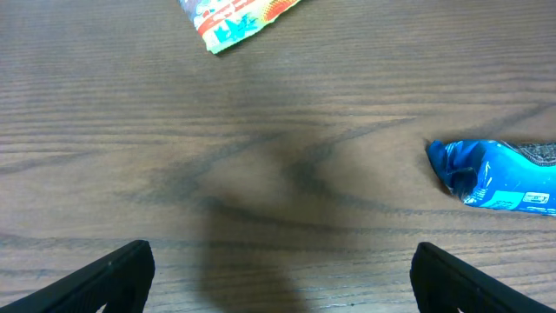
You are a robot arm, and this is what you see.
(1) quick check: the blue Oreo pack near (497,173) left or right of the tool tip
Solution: right
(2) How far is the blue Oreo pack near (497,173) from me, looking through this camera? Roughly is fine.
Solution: 6 inches
